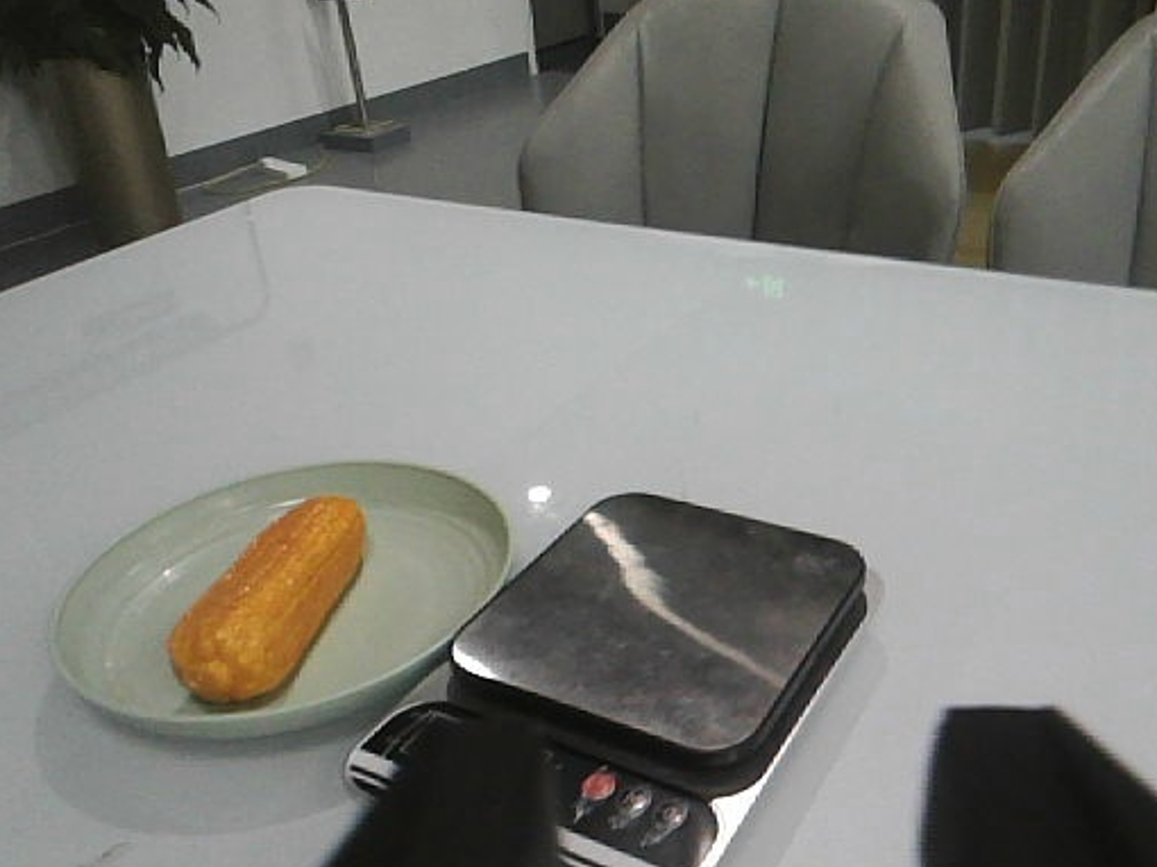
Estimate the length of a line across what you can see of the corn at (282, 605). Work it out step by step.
True span ≈ 4.8 cm
Edges: (235, 562), (315, 636)
Span in the image = √((315 - 235)² + (636 - 562)²) = 109 px
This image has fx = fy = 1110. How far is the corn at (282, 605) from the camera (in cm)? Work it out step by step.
Depth = focal length · true span / span in the image = 1110 · 4.8 / 109 = 48.9 cm
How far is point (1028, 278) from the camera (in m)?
0.86
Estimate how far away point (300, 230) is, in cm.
102.4
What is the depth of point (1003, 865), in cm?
10.0
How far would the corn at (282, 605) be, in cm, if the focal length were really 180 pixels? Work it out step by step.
Depth = focal length · true span / span in the image = 180 · 4.8 / 109 = 7.9 cm
